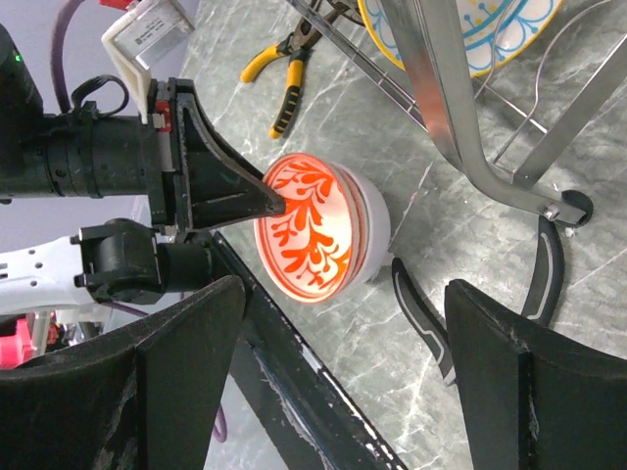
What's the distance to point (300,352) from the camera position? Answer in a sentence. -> The distance between the lens and point (300,352) is 0.439 meters.
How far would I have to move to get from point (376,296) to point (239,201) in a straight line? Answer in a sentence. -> A string stretched from point (376,296) to point (239,201) would measure 0.139 meters.
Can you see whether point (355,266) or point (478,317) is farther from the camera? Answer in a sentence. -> Of point (355,266) and point (478,317), the camera is farther from point (355,266).
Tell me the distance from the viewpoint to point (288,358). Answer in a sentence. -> The distance from the camera to point (288,358) is 0.452 meters.
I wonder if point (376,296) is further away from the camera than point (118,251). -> No
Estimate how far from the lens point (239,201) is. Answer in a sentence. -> Along the camera's viewing axis, point (239,201) is 0.339 meters out.
